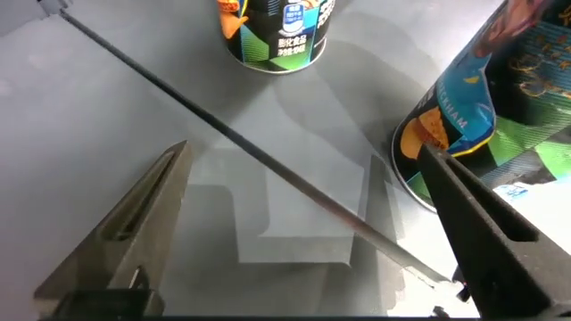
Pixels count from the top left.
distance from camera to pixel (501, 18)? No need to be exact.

92 mm from the camera.

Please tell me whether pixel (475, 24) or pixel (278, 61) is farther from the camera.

I'd go with pixel (475, 24).

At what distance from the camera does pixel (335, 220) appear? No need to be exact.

Close to 143 mm.

